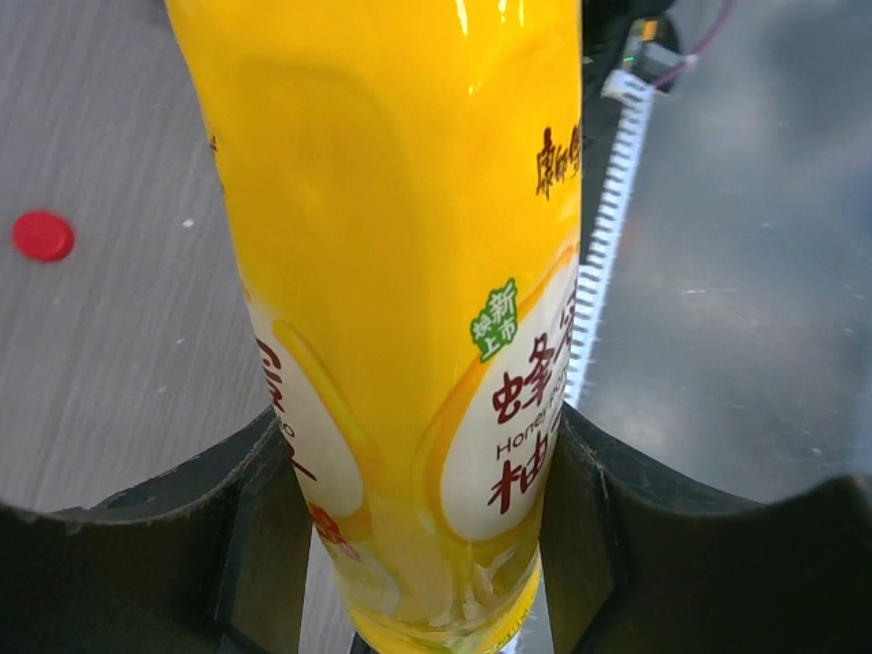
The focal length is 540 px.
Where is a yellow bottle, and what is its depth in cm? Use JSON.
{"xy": [395, 142], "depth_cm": 5.6}
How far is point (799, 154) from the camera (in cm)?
50.1
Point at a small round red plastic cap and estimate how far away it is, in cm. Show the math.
Position in the image: (44, 237)
Edges: (43, 211), (43, 262)
Size in pixels = 262 − 211 = 51 px
Real size ≈ 3.2 cm
Depth = focal length × real size ÷ size in pixels = 540 × 3.2 ÷ 51 = 33.9 cm
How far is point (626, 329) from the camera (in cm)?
44.8
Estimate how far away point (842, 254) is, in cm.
51.3
